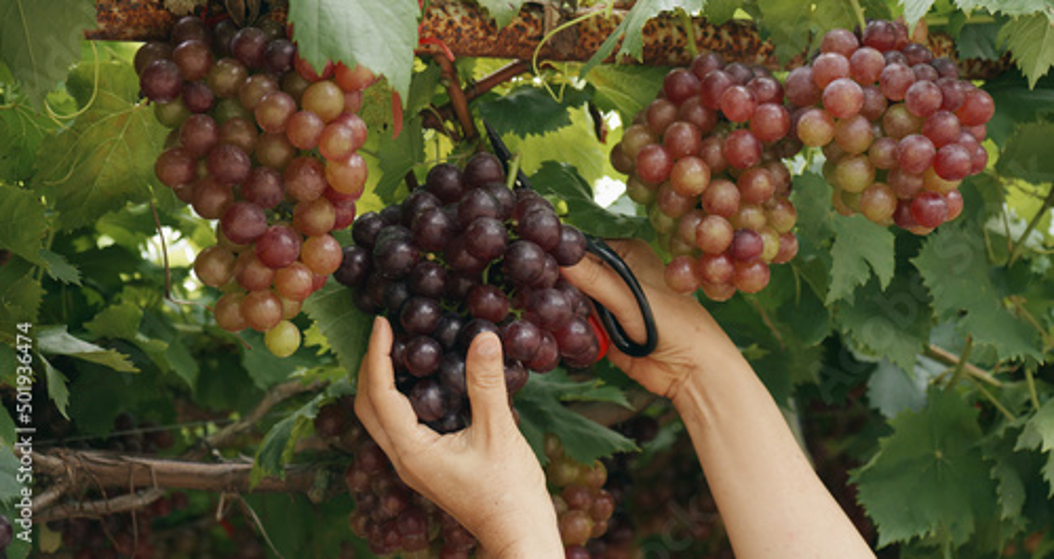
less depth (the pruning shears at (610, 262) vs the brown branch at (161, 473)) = pruning shears
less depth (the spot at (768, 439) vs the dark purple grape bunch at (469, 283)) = dark purple grape bunch at (469, 283)
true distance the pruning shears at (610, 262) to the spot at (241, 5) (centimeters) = 32.6
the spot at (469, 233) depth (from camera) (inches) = 40.8
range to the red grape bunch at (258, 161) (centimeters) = 99.2
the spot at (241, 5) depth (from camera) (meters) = 0.998
